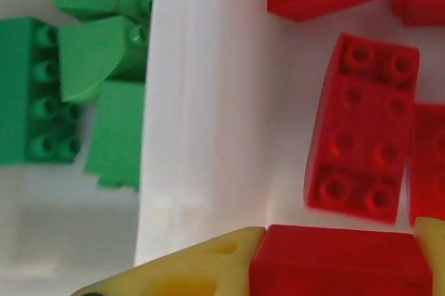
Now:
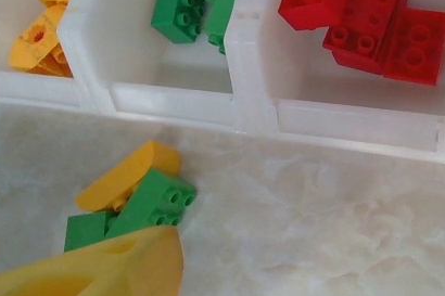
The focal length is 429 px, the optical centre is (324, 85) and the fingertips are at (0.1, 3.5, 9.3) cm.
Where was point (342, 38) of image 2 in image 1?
[340, 195]
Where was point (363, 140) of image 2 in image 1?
out of view
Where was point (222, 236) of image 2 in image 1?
out of view
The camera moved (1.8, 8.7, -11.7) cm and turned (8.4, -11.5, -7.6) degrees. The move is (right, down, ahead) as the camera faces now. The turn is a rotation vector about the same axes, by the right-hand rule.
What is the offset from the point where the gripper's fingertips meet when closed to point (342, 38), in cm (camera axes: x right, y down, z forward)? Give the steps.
In image 1: (340, 195)
Lens distortion: small
With the camera's turn undone = (340, 195) rotated by (-8.4, 11.5, 7.6) degrees = (411, 276)
Parallax in y = 276 − 38 = 238 px
Pixels from centre = 276 − 85 = 191 px
Depth = (focal length × move down − pixels from centre × move ahead) ÷ parallax = (429 × 8.7 − 191 × (-11.7)) ÷ 238 = (3732.3 − (-2234.7)) ÷ 238 = 5967 ÷ 238 = 25.1 cm
Right of the camera = (x − centre x) × depth ÷ focal length = (342 − 324) × 25.1 ÷ 429 = 1.1 cm
Down from the camera = (y − centre y) × depth ÷ focal length = (38 − 85) × 25.1 ÷ 429 = -2.7 cm
Offset = (right, down, depth) − fingertips = (1.1, -2.7, 25.1) − (0.1, 3.5, 9.3) = (1.0, -6.2, 15.8) cm
Is that point where the fingertips would close? no
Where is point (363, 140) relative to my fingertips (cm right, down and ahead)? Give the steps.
In image 1: out of view, so can't triangulate
Depth ≈ 23.8 cm
Right of the camera = (x − centre x) × depth ÷ focal length = (363 − 324) × 23.8 ÷ 429 = 2.2 cm
Down from the camera = (y − centre y) × depth ÷ focal length = (140 − 85) × 23.8 ÷ 429 = 3.1 cm
Offset = (right, down, depth) − fingertips = (2.2, 3.1, 23.8) − (0.1, 3.5, 9.3) = (2.1, -0.4, 14.5) cm
Is that point where the fingertips would close? no
